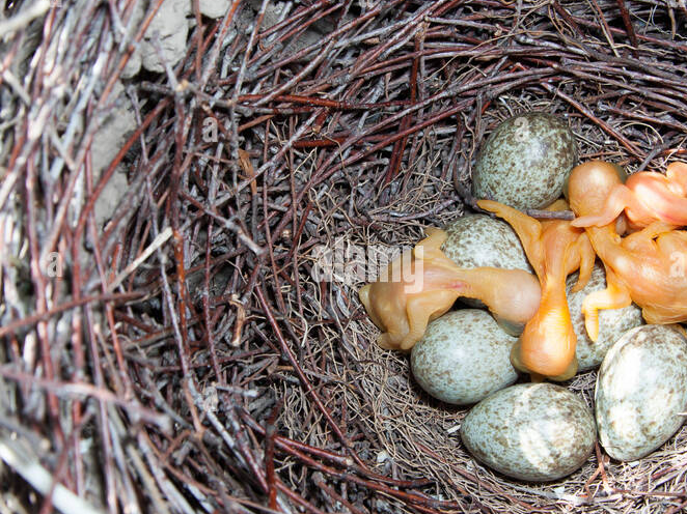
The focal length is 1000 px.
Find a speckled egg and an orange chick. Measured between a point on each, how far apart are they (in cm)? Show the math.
Speckled egg: at (530, 432), depth ≈ 23.4 cm
Orange chick: at (551, 272), depth ≈ 24.6 cm
Difference across the image ≈ 3.9 cm
Depth difference = 24.6 - 23.4 = 1.2 cm
Straight-line distance = sqrt(difference across the image^2 + depth difference^2) = sqrt(3.9^2 + 1.2^2) = 4.1 cm
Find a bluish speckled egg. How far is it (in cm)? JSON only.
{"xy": [644, 391], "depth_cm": 23.3}
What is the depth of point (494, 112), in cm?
26.4
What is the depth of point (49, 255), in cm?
18.7
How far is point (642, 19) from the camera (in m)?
0.249
